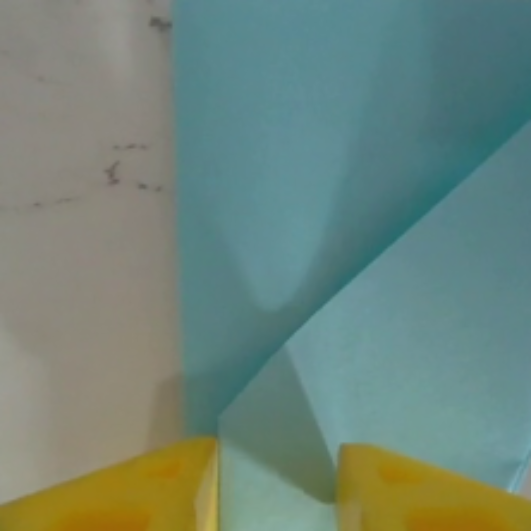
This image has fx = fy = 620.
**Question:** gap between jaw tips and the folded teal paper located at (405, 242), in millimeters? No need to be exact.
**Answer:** 39

